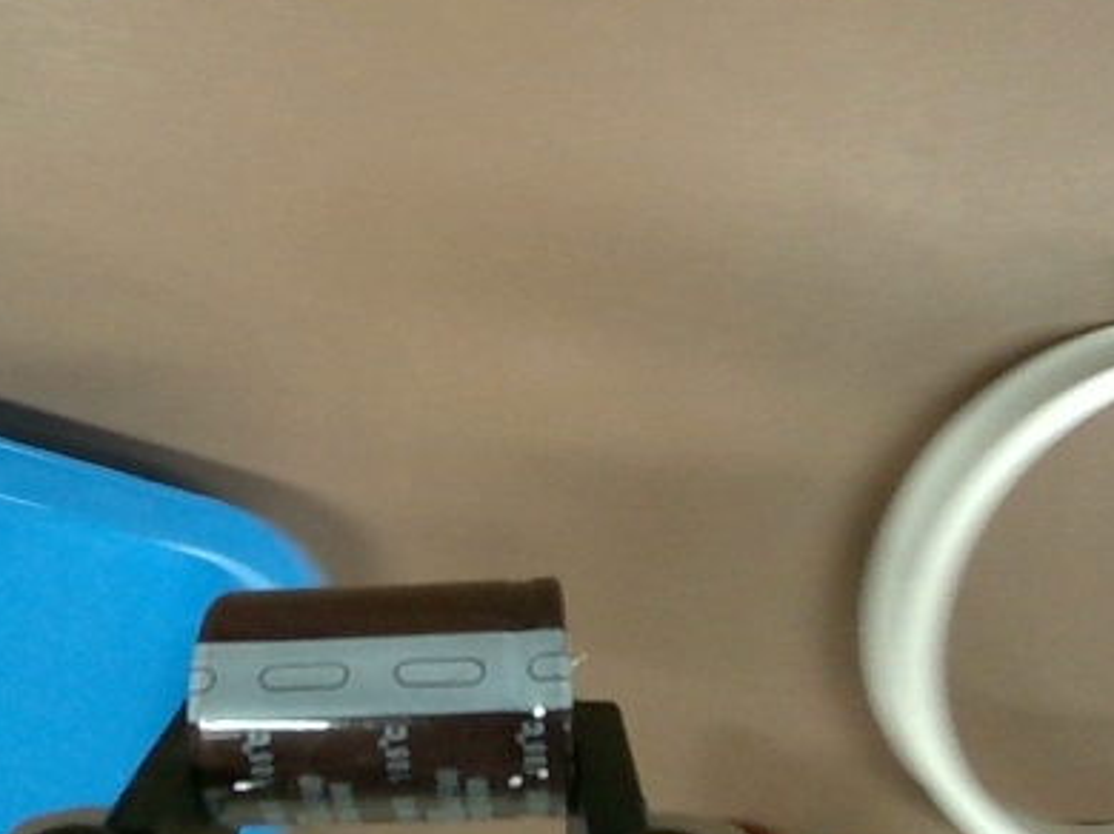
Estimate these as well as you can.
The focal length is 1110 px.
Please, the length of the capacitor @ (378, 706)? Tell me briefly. Best guess, 0.047 m.
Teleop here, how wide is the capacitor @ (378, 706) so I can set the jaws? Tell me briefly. 0.029 m, roughly.
